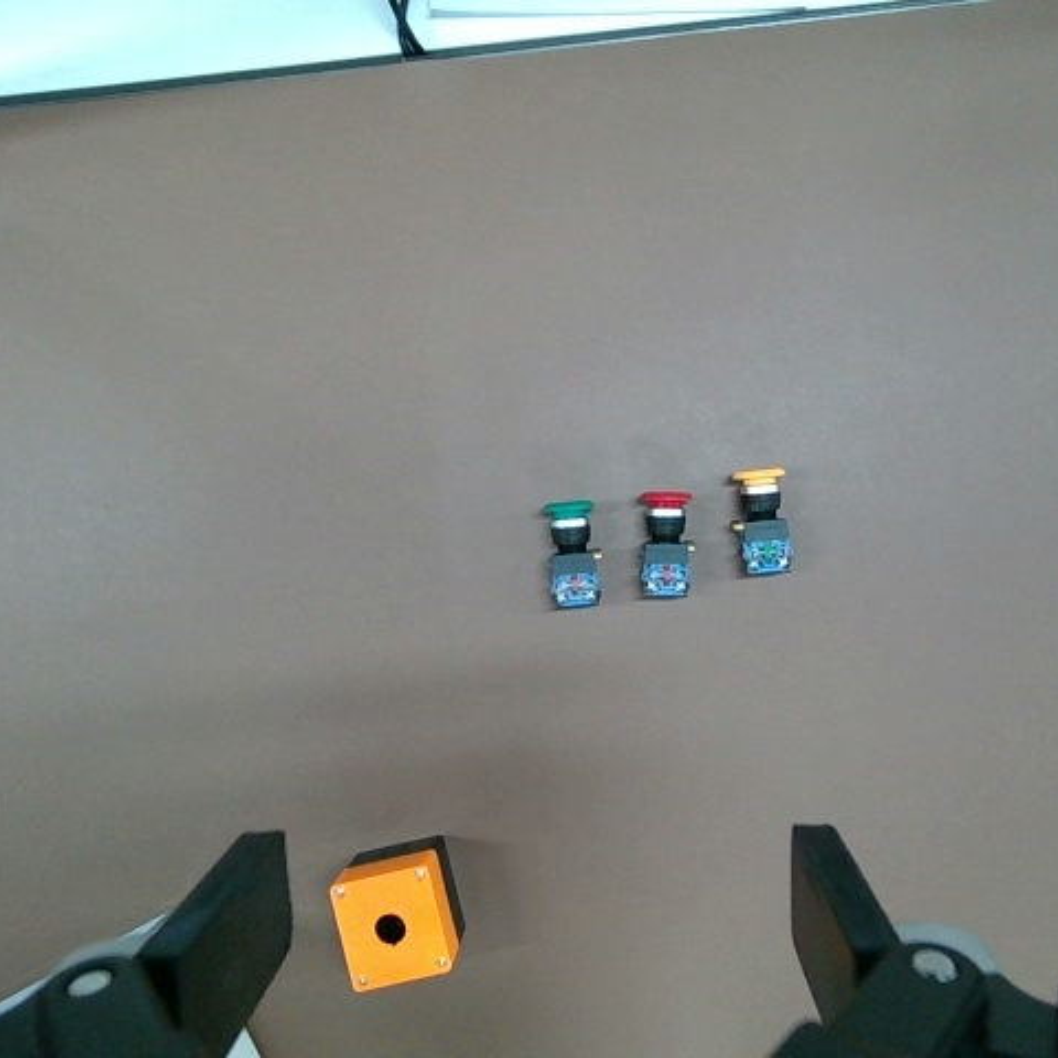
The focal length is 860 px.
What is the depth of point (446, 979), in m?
0.658
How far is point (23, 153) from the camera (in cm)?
65.7
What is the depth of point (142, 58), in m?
0.651
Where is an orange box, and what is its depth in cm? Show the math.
Position in the image: (397, 909)
Opposite edges: (337, 928), (457, 900)
Apparent size = sqrt((457 - 337)^2 + (928 - 900)^2) = 123 px
Physical size ≈ 8.5 cm
Distance from the camera = focal length * physical size / apparent size = 860 * 8.5 / 123 = 59.4 cm
